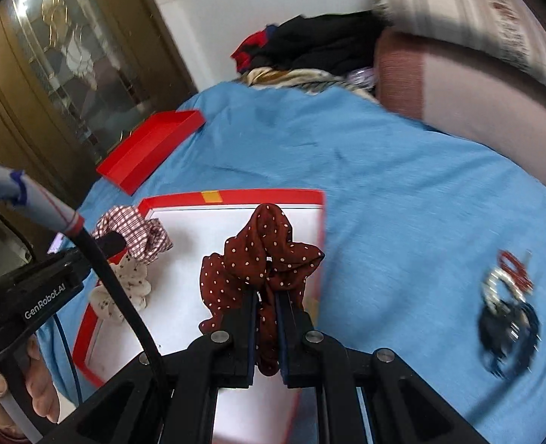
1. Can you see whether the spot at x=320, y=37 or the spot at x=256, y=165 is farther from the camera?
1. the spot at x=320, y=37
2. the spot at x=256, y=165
1.
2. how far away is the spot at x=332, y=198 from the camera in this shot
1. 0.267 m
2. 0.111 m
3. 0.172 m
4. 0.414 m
1.
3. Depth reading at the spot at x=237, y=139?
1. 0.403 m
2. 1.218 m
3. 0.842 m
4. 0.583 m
1.
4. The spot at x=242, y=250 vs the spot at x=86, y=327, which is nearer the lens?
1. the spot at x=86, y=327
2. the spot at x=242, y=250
2.
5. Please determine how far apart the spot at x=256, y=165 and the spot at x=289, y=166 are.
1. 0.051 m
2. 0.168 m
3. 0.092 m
1.
